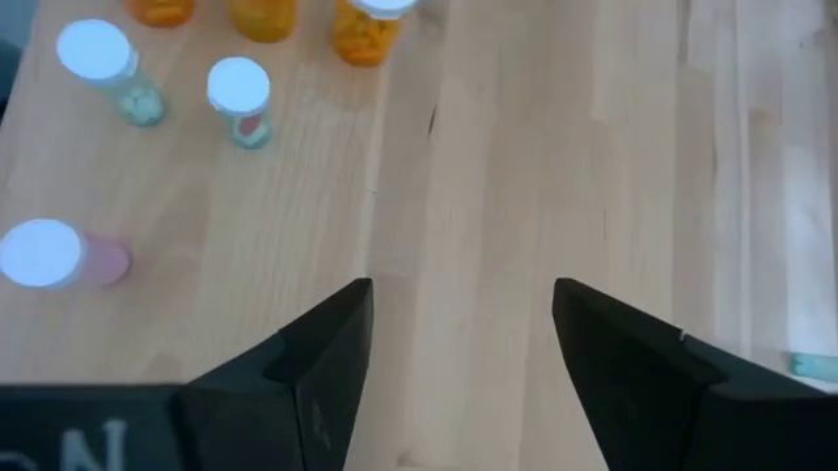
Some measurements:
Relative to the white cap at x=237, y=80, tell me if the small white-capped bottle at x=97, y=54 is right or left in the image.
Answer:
Left.
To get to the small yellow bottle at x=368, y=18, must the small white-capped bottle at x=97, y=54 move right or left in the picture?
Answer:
Right.
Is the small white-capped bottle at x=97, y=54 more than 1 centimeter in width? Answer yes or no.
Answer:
Yes.
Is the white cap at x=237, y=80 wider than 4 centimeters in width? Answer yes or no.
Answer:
No.
